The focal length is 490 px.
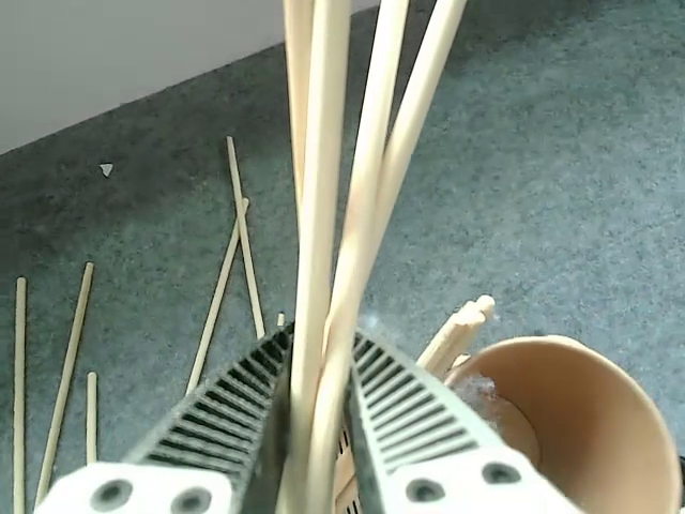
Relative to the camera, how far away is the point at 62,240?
1.192 feet

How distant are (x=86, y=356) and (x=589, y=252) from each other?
0.38m

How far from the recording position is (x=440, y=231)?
0.38 meters

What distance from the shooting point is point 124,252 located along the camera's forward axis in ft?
1.20

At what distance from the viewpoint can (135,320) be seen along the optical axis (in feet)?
1.16

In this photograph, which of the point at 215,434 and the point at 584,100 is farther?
the point at 584,100

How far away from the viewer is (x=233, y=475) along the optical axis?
0.08 metres

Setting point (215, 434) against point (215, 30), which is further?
point (215, 30)

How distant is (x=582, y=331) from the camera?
36.5 cm

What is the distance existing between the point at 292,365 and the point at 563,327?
31.1cm

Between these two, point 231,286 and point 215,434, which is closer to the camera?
point 215,434

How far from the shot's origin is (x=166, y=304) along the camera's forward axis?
1.175 ft

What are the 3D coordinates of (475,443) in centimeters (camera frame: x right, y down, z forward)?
(2.4, 3.3, 8.5)

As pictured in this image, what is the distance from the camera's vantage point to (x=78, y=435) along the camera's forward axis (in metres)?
0.33

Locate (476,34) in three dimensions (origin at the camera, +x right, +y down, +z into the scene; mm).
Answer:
(130, -200, 453)

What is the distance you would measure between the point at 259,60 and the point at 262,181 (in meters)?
0.12

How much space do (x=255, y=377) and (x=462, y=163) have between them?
332 millimetres
